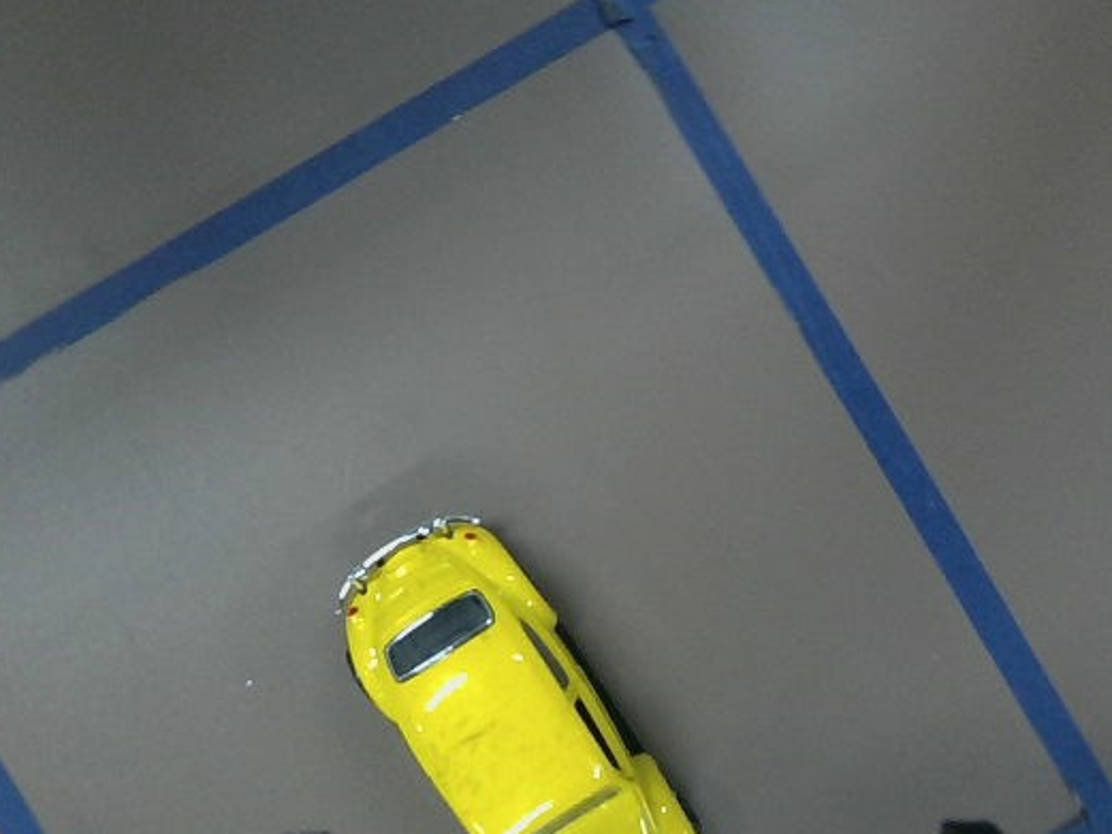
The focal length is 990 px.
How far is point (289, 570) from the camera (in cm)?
25.0
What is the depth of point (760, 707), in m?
0.25
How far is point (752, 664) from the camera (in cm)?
25.2
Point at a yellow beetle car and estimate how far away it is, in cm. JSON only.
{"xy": [459, 651], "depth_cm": 22.3}
